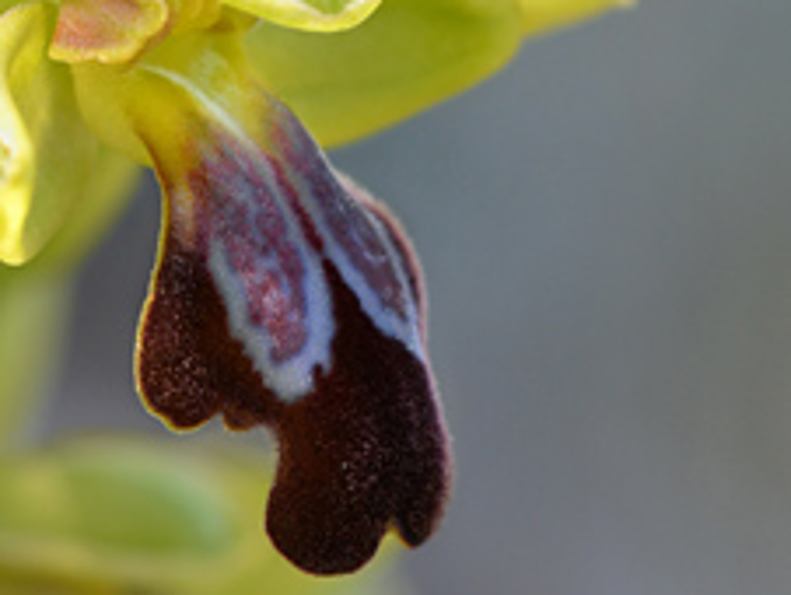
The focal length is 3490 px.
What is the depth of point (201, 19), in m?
0.09
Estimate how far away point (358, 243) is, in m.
0.08
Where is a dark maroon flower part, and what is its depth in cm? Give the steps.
Location: (299, 341)
Opposite edges: (208, 120), (379, 540)
Apparent size = sqrt((379 - 208)**2 + (540 - 120)**2) = 453 px
Real size ~ 1.1 cm
Distance from the camera = focal length * real size / apparent size = 3490 * 1.1 / 453 = 8.5 cm
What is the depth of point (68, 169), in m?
0.08
